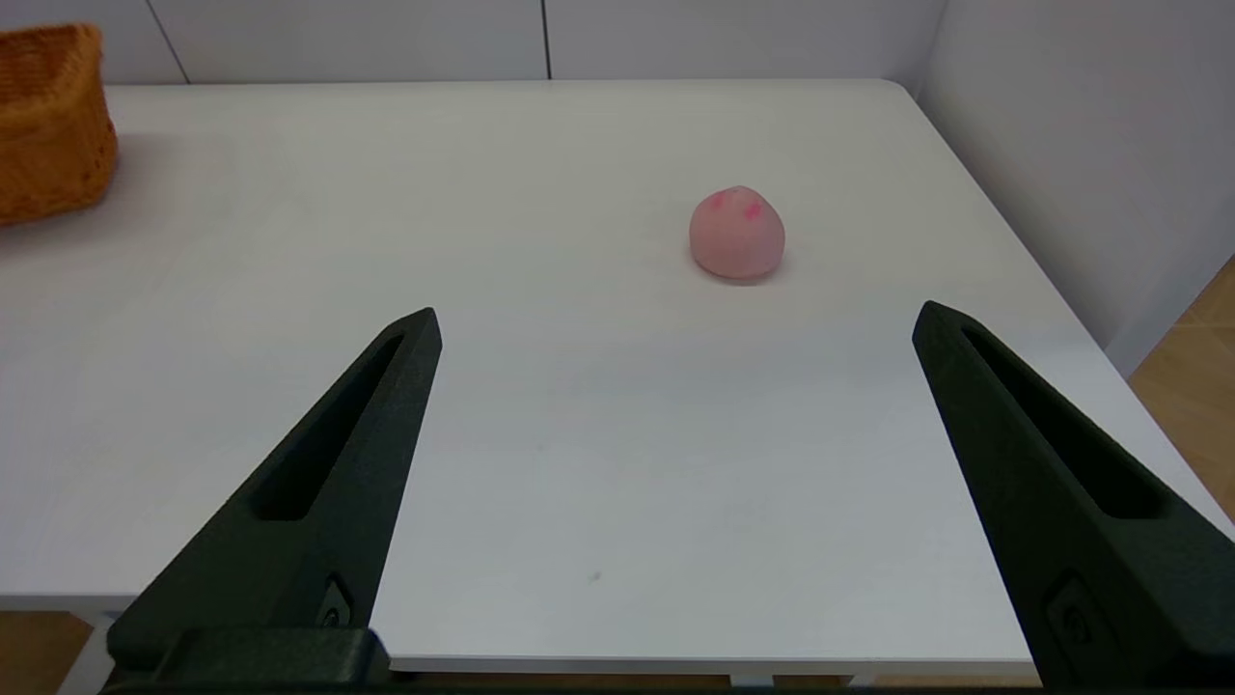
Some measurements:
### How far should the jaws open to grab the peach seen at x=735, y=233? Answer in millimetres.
Approximately 60 millimetres

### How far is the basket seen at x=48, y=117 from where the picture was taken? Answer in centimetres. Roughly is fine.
Approximately 42 centimetres

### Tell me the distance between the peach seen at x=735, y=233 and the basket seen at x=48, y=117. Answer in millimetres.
Approximately 463 millimetres

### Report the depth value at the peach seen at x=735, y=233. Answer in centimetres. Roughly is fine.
Approximately 38 centimetres

